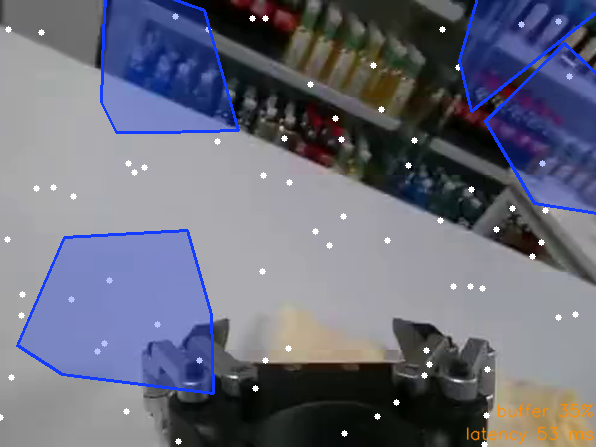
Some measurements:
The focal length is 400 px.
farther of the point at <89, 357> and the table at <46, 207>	the table at <46, 207>
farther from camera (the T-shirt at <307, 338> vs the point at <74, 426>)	the T-shirt at <307, 338>
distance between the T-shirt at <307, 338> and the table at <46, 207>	22.8 cm
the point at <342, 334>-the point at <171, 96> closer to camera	the point at <342, 334>
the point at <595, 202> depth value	153.3 cm
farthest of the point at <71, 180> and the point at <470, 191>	the point at <470, 191>
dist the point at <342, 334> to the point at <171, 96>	113.6 cm
